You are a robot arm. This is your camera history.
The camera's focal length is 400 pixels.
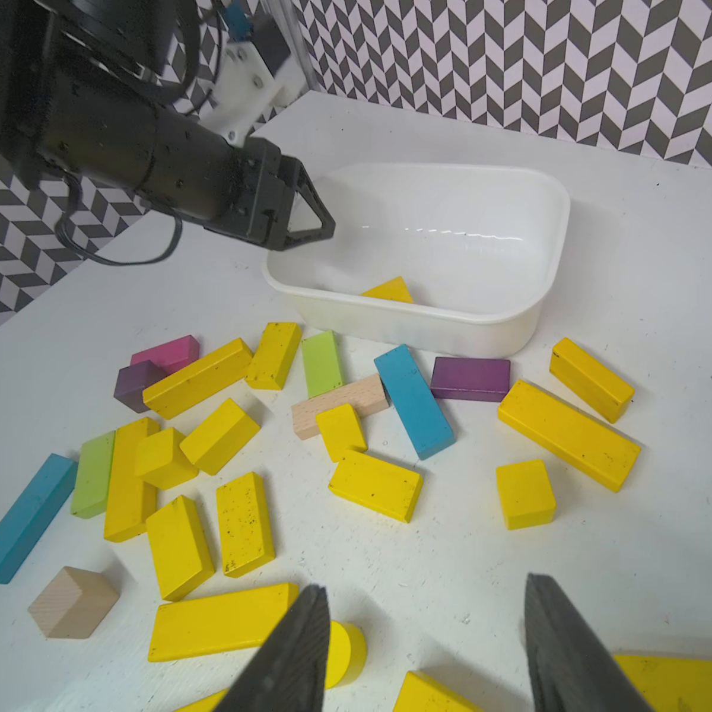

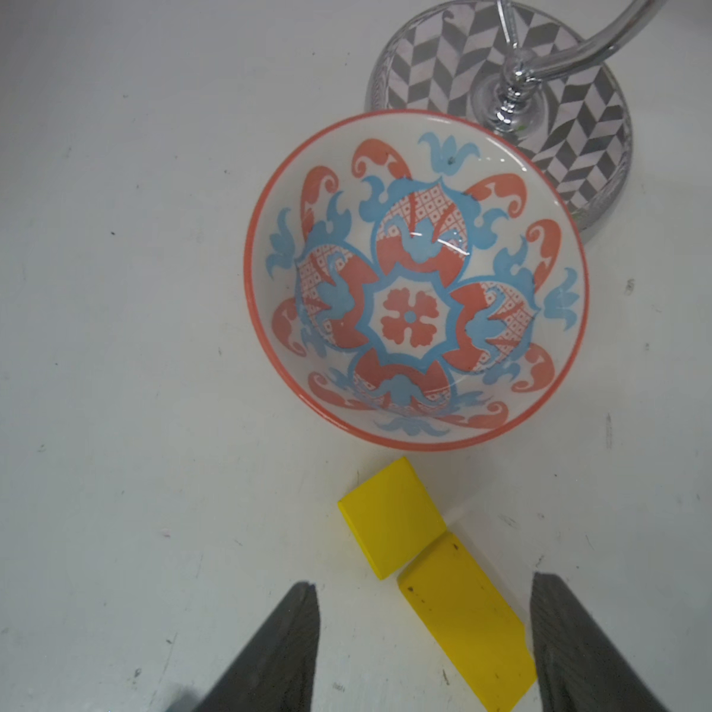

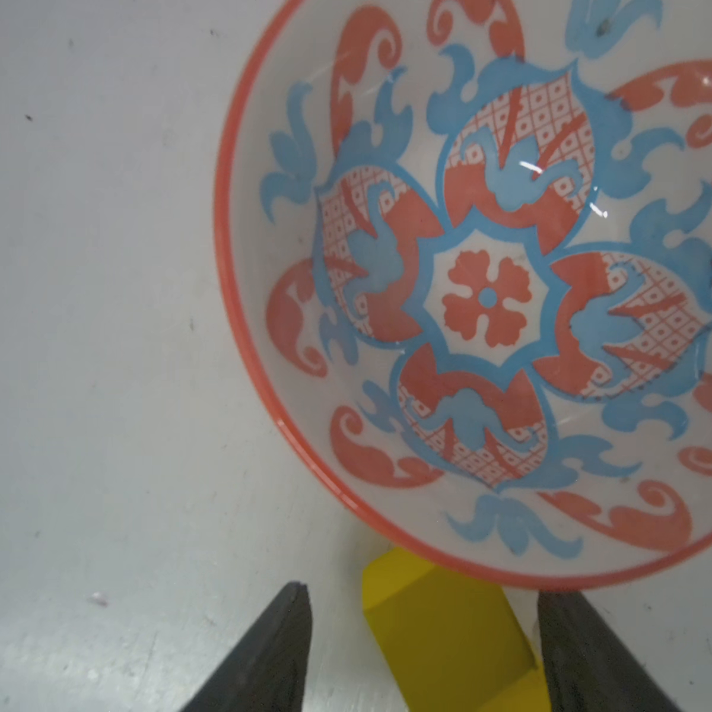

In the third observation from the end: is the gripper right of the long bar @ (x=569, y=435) nope
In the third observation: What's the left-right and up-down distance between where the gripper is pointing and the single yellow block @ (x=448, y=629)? 0.007 m right, 0.005 m down
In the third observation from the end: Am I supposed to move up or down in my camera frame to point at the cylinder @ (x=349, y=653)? down
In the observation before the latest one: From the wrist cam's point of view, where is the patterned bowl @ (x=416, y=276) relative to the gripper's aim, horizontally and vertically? 0.005 m right, 0.040 m up
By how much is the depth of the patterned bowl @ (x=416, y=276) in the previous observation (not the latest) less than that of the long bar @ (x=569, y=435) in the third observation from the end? 0.080 m
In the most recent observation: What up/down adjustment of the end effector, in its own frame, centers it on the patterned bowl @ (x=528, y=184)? 0.081 m up
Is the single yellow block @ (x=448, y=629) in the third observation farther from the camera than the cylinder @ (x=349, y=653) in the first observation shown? nope
